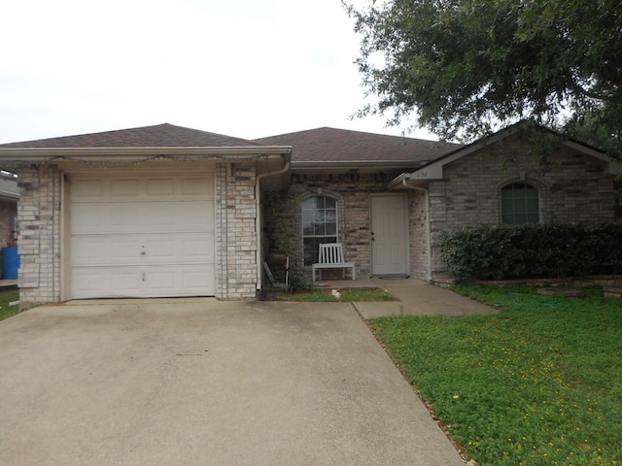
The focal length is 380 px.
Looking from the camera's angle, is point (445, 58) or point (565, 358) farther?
point (445, 58)

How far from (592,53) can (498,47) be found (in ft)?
4.25

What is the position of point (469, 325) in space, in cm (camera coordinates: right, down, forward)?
(215, 126, 509)

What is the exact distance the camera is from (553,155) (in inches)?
367

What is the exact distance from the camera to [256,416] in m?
2.86

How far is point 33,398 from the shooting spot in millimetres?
3150

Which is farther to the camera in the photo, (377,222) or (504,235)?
(377,222)

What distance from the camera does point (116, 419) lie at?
2820mm

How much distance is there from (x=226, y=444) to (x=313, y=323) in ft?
9.28

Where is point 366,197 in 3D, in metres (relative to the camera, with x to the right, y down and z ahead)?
(1.56, -0.99, 10.47)

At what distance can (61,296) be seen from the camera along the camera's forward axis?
21.5 ft

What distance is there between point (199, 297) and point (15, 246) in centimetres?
953

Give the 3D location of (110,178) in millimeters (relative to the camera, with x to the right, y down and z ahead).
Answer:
(-3649, -998, 6836)

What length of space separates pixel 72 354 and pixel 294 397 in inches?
106

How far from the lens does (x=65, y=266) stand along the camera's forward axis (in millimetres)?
6617

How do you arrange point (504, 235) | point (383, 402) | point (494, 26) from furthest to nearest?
point (504, 235), point (494, 26), point (383, 402)

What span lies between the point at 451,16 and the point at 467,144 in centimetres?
422

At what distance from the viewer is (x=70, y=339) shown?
466 centimetres

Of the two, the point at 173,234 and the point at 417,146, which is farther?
the point at 417,146

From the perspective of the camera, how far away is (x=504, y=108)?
24.8 feet

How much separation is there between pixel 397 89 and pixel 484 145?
2.57 meters

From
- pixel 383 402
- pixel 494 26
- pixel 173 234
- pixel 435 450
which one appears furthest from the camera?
pixel 173 234

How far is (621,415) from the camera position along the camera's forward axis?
2.75 m
